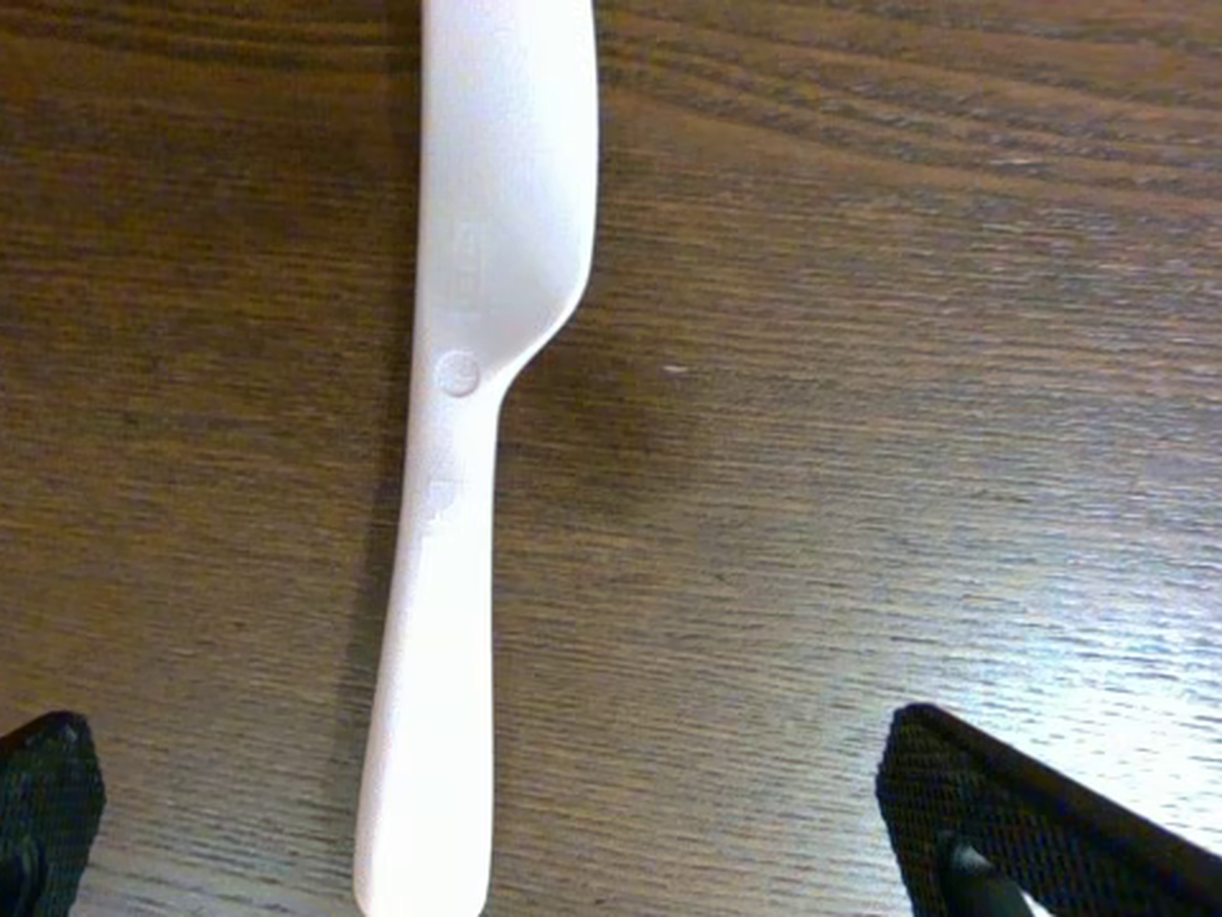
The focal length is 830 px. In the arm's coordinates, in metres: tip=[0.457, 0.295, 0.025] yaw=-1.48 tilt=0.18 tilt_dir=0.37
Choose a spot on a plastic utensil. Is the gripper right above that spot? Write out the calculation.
Plastic utensil: pixel (507, 113)
Going straight down, the gripper lands at: (500, 633)
Error right in the image ≈ 0.001 m
Error up in the image ≈ 0.072 m
Image right, in the arm's axes = (cos(yaw), sin(yaw)) = (cos(-1.48), sin(-1.48)) = (0.091, -0.996)
Image up, in the arm's axes = (-sin(yaw), cos(yaw)) = (0.996, 0.091)
Move = error right * image right + error up * image up = 0.001 * (0.091, -0.996) + 0.072 * (0.996, 0.091) = (0.072, 0.006) m
New position = tip + move = (0.457, 0.295) + (0.072, 0.006) = (0.529, 0.301) m
Length of the move = sqrt(0.072^2 + 0.006^2) = 0.072 m
Lined up (within 0.02 m)? 0.072 >= 0.02, so no
